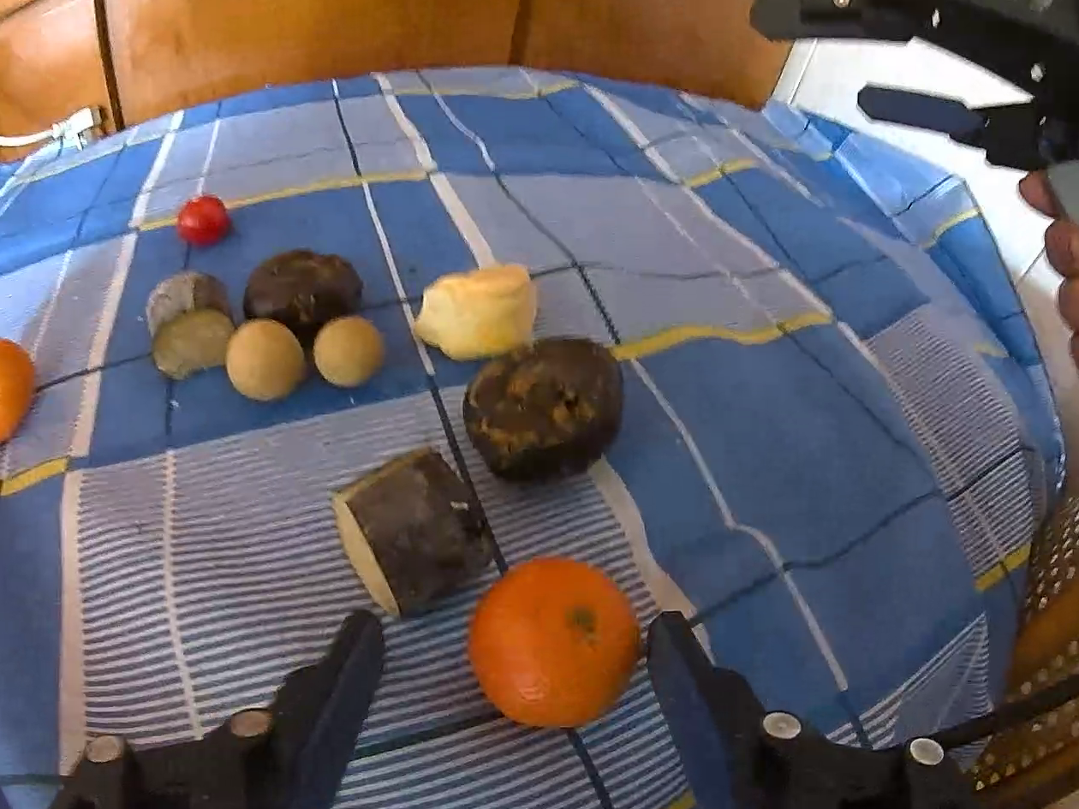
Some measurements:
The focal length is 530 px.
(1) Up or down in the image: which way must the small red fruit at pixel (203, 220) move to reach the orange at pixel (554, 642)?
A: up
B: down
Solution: B
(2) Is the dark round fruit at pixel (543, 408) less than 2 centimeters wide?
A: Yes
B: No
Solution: B
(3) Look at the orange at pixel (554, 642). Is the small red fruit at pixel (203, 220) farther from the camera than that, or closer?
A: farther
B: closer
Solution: A
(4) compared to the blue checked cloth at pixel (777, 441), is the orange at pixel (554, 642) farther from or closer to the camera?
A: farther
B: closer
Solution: B
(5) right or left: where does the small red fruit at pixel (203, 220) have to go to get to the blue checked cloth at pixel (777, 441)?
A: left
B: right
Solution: B
